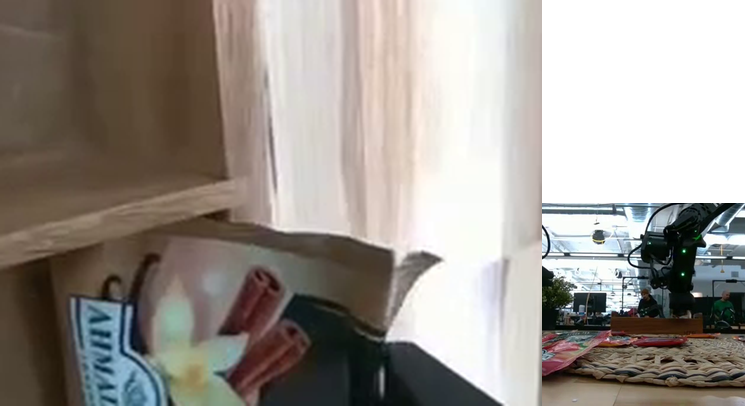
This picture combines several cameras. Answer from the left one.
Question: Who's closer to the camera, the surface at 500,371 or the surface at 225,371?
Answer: The surface at 225,371

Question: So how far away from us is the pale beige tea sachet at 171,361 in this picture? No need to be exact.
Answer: 5 inches

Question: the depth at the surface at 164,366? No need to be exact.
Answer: 5 inches

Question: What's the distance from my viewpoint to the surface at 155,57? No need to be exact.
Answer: 5 inches

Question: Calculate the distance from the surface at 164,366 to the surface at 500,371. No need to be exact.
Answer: 7 inches

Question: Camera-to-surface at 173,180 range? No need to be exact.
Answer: 5 inches

